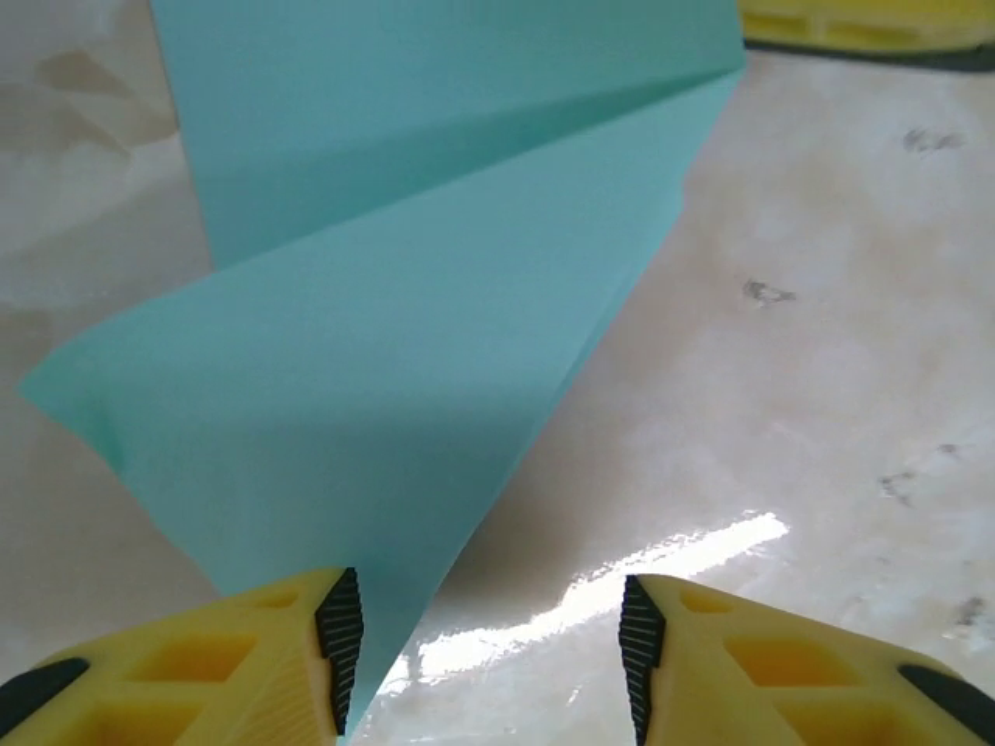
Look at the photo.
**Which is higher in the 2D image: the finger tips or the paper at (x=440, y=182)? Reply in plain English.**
In the 2D image, the paper at (x=440, y=182) appears higher than the finger tips.

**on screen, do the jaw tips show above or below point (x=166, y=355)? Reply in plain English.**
In the camera image, the jaw tips are below point (x=166, y=355).

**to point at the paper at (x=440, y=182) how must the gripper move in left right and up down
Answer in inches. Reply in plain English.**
0.4 inches to the left and 2.1 inches up to line up with the paper.

